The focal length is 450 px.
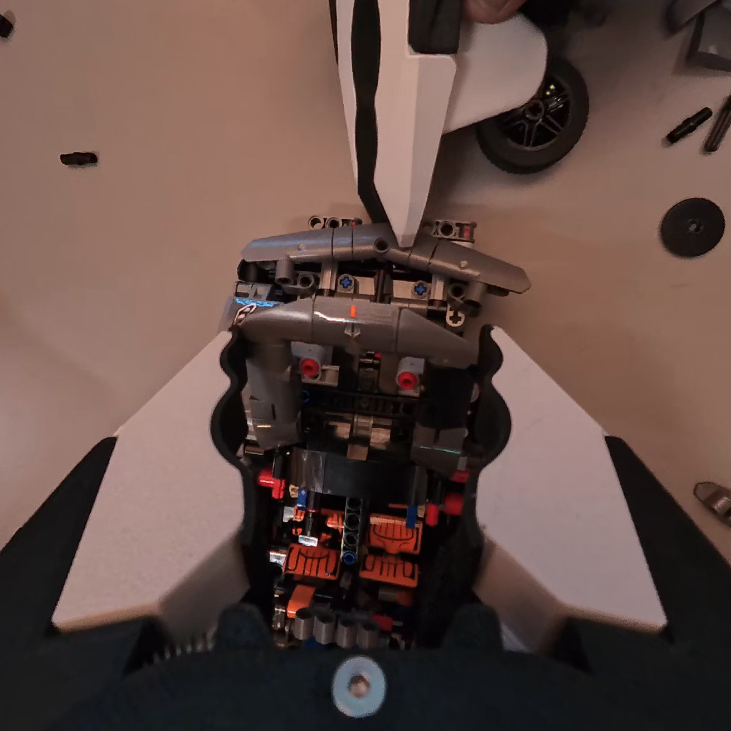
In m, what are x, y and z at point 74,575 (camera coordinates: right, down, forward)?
(-0.042, 0.030, 0.063)

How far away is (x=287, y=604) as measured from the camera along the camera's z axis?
17.2 centimetres

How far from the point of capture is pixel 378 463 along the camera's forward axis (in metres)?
0.16

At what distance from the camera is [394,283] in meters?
0.18

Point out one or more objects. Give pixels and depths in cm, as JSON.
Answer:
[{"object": "black disc", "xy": [692, 226], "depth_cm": 19.3}, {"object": "loose black wheel", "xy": [537, 117], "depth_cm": 18.4}]

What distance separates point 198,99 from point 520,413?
21.4 cm

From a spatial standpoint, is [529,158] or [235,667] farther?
[529,158]

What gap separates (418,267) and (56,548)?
14.1cm

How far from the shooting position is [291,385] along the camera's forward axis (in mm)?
143

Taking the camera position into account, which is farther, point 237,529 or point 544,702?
point 237,529

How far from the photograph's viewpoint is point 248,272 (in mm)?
182

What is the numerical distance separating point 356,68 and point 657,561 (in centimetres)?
17.2

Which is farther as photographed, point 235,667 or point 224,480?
point 224,480

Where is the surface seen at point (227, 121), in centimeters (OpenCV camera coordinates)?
(-6.6, -11.5, 21.5)

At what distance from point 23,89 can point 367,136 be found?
18.7 centimetres

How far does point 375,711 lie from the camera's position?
4.7cm

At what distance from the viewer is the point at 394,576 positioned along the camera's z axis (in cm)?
17.2

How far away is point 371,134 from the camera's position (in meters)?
0.17
